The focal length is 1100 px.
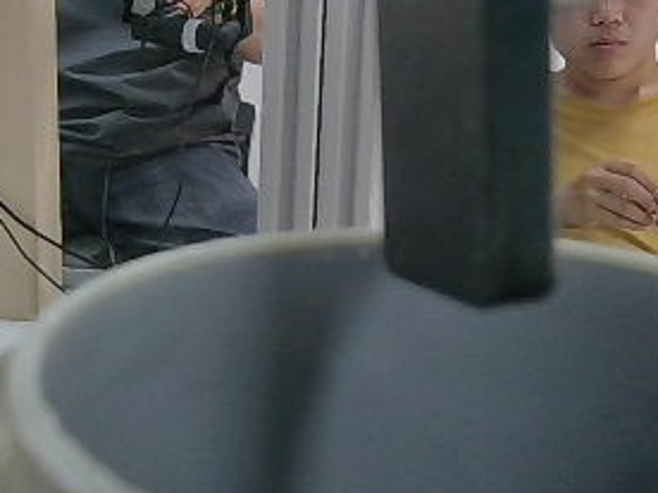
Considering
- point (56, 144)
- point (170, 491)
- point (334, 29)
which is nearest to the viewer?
point (170, 491)

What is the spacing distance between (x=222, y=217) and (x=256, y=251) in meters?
1.39

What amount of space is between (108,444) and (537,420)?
0.05 meters

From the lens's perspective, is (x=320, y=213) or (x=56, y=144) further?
(x=56, y=144)

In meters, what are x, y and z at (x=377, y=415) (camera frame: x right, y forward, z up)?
(0.006, 0.141, -0.022)

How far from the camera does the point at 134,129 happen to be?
160.9cm

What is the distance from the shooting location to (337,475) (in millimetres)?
142

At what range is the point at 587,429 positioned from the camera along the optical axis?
0.14m

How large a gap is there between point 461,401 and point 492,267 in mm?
30

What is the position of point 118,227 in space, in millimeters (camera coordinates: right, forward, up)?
(-309, 1610, 28)

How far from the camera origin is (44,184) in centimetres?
127.4

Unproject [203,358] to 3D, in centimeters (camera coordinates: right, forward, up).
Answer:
(-1.5, 13.1, -1.3)

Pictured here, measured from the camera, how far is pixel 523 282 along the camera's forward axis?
0.12 metres

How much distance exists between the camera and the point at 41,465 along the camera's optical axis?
89mm

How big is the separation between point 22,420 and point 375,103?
48.5 cm

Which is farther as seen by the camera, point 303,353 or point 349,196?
point 349,196

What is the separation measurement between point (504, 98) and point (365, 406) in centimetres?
4.4

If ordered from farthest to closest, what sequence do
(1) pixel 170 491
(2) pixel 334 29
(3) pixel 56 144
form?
(3) pixel 56 144 → (2) pixel 334 29 → (1) pixel 170 491

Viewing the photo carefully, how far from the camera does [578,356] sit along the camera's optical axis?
137 millimetres

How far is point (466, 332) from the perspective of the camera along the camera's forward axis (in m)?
0.14

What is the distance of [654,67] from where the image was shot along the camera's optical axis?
5.288 ft

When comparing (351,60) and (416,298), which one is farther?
(351,60)
